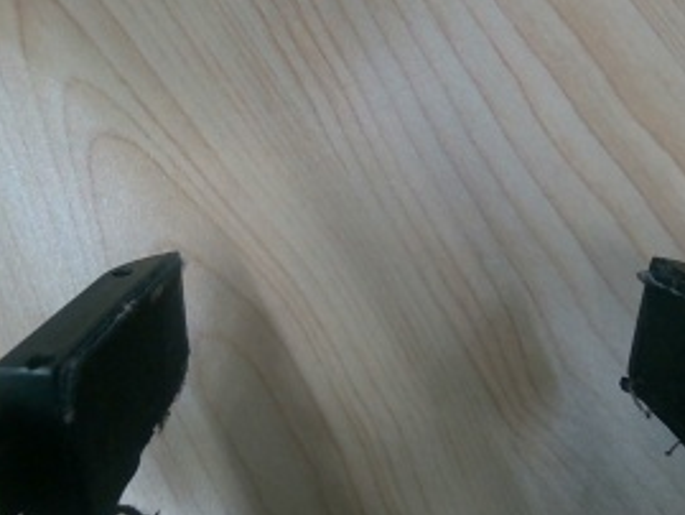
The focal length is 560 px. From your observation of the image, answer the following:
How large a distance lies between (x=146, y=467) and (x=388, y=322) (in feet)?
0.185

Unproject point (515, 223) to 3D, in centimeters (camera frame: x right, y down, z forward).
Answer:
(3.9, -0.8, 12.4)

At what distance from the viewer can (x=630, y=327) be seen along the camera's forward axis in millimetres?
120

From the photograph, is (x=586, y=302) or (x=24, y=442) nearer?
(x=24, y=442)

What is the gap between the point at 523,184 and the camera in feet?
0.414

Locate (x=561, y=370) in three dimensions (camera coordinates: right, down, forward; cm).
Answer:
(4.7, 2.4, 11.7)

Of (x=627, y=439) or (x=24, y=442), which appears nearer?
(x=24, y=442)

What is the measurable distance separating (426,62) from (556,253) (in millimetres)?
54

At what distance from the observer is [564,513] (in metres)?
0.111

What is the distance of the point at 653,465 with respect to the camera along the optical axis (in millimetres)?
113

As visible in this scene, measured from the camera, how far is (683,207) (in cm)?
12.6

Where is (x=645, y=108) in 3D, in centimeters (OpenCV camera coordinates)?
(7.3, -3.6, 13.2)

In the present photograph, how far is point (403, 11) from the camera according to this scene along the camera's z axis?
0.136 metres

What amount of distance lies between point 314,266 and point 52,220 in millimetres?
57

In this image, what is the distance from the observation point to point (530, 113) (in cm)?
13.0

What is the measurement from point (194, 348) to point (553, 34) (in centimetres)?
11.3

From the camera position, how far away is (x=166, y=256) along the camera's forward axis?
0.093 metres

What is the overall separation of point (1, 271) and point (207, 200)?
1.78 inches

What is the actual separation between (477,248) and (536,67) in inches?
1.91

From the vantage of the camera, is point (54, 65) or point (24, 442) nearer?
point (24, 442)

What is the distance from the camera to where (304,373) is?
11.5 centimetres
